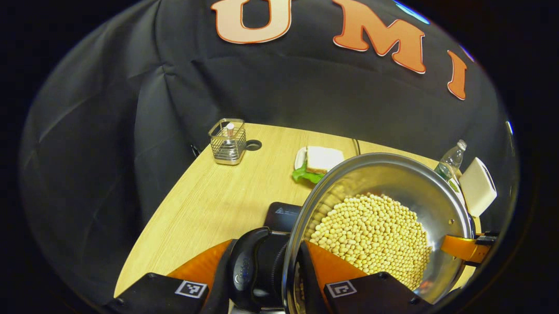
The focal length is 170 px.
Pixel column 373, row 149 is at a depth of 537mm.
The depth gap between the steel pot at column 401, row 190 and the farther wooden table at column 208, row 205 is 105mm.
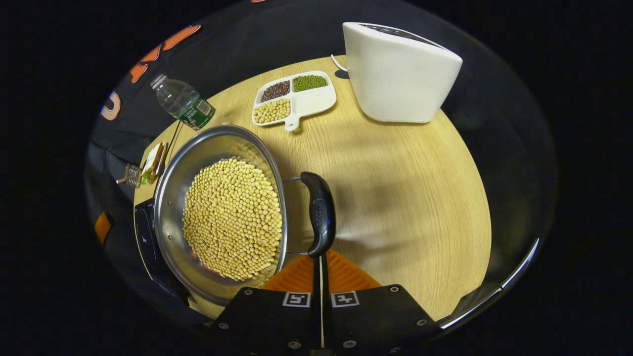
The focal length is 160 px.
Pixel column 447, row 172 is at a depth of 171mm.
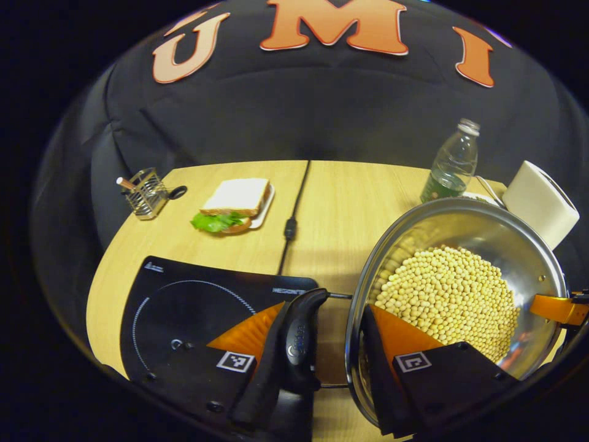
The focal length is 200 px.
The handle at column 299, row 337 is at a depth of 94mm.
